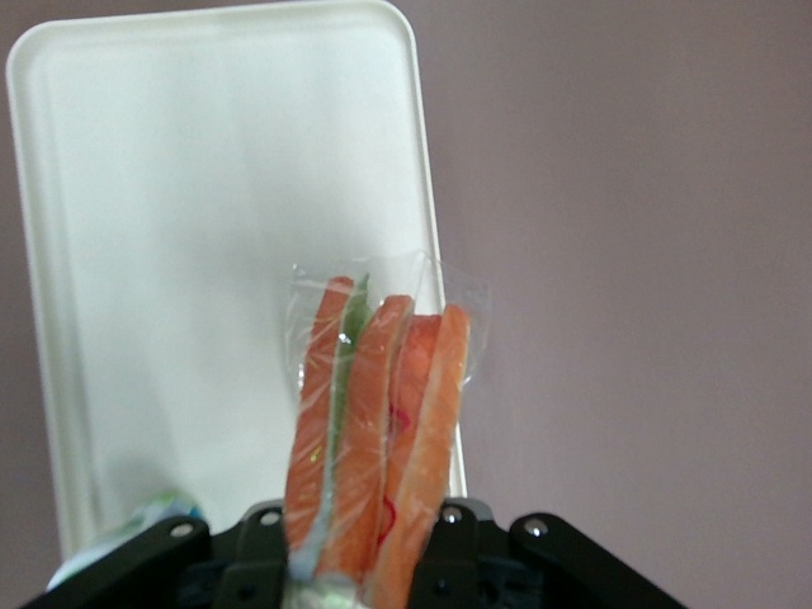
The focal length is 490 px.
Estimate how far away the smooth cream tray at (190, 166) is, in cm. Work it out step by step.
True size ≈ 27.1 cm
Edge pixels: (32, 292), (438, 245)
Size in pixels = √((438 − 32)² + (292 − 245)²) = 409 px
Distance = focal length × true size ÷ size in pixels = 490 × 27.1 ÷ 409 = 32.5 cm
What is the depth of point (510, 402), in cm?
34.4
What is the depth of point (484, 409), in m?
0.34
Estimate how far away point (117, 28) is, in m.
0.33
